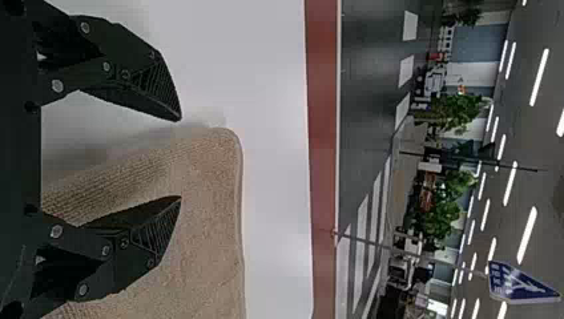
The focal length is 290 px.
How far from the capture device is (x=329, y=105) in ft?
9.583

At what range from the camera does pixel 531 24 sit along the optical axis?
27.296 feet

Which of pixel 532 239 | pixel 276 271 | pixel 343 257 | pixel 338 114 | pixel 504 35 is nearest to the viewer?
pixel 276 271

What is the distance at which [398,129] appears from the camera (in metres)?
6.685

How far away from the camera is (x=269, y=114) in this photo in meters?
0.383

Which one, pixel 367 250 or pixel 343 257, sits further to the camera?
pixel 367 250

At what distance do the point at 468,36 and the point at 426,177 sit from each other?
674.5cm

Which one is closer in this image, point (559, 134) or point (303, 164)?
point (303, 164)

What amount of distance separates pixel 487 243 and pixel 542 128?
467.8cm

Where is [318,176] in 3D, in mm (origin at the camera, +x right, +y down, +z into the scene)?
(375, 183, 2975)

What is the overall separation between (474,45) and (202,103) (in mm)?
16238

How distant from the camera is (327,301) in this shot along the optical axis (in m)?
3.818

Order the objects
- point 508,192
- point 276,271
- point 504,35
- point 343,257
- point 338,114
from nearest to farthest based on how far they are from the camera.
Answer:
point 276,271 < point 338,114 < point 343,257 < point 508,192 < point 504,35

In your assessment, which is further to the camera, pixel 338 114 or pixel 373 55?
pixel 373 55

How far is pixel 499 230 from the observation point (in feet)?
25.866

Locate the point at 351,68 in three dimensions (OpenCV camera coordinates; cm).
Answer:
(80.4, -103.8, 331.6)

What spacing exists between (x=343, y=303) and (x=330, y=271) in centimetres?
120.0

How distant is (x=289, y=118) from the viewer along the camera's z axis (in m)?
0.427

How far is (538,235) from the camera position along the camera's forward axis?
5137 millimetres

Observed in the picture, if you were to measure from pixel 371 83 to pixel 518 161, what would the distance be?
559.4 centimetres

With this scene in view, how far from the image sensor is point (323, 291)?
373.6 cm

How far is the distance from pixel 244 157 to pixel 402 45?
256.68 inches

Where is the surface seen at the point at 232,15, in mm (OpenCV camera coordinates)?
(-52, -150, 301)
